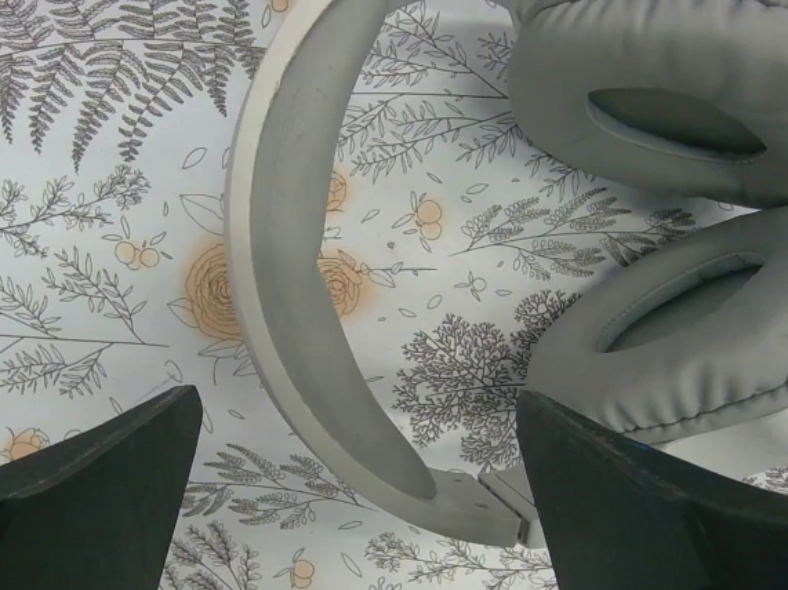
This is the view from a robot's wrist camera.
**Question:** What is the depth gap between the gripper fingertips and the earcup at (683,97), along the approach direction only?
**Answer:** 2.9 inches

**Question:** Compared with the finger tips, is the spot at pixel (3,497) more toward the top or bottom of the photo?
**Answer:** bottom

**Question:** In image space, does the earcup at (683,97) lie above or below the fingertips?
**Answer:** above

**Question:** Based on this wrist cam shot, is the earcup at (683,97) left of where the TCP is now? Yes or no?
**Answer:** no

